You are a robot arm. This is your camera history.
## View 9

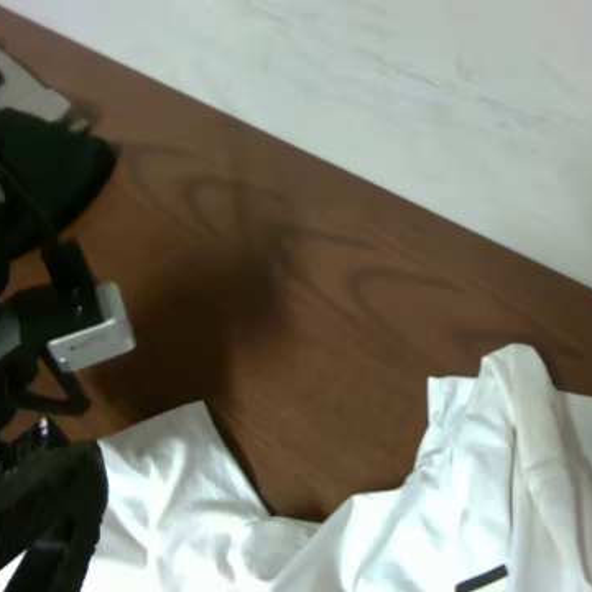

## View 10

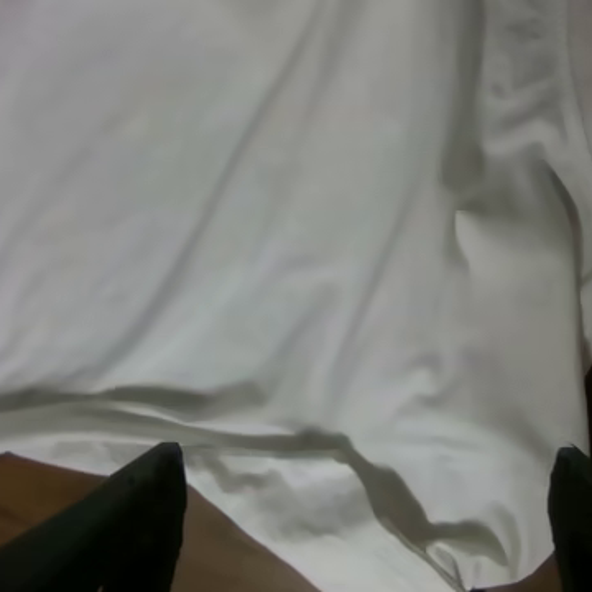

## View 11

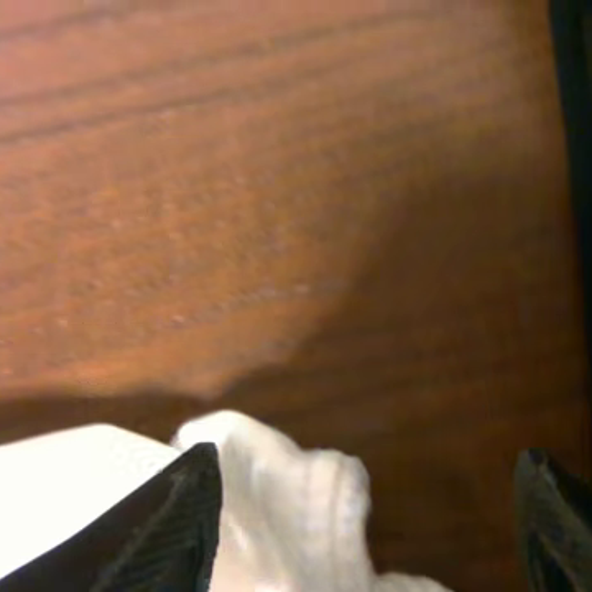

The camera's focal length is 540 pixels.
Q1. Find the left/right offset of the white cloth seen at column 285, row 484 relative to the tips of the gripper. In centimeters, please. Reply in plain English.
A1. Something like 1.6 centimeters to the left.

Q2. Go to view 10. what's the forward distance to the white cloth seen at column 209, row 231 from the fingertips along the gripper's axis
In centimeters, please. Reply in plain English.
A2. Looks like 17.5 centimeters.

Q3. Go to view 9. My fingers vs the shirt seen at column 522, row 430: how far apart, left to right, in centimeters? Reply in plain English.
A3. Best guess: 10.4 centimeters to the right.

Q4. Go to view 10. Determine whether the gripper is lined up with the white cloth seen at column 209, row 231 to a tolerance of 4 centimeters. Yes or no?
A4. no

